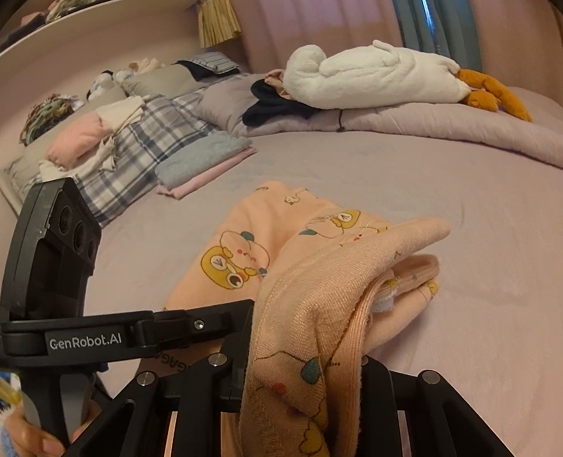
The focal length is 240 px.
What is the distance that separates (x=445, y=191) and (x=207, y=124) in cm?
71.0

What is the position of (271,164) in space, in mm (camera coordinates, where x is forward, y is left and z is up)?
(437, 19, 119)

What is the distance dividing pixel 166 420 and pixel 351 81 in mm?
535

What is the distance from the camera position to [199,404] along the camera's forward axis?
5.2 centimetres

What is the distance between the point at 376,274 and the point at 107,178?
2.057 feet

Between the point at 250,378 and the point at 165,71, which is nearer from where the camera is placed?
the point at 250,378

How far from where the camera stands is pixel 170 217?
1.256 feet

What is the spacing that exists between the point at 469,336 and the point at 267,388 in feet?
0.471

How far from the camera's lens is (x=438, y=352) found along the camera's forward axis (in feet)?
0.374

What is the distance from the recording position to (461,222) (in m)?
0.198

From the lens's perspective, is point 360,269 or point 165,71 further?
point 165,71

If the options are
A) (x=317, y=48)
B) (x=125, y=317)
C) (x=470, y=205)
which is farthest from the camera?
(x=317, y=48)

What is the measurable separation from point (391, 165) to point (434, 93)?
0.878 feet

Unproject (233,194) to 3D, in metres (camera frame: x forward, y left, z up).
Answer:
(0.378, 0.077, 0.054)

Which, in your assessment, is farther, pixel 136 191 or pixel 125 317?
pixel 136 191

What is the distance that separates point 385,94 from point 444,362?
48.0cm

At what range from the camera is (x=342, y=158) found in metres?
0.386

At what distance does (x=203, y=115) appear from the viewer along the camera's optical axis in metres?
0.699

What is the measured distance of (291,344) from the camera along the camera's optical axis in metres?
0.065

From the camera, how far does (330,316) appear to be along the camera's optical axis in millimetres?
69

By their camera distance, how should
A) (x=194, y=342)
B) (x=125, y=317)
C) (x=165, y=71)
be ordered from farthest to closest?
1. (x=165, y=71)
2. (x=194, y=342)
3. (x=125, y=317)

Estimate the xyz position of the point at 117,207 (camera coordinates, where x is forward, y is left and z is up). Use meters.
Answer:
(0.486, 0.399, 0.061)

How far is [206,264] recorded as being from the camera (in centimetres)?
16.2
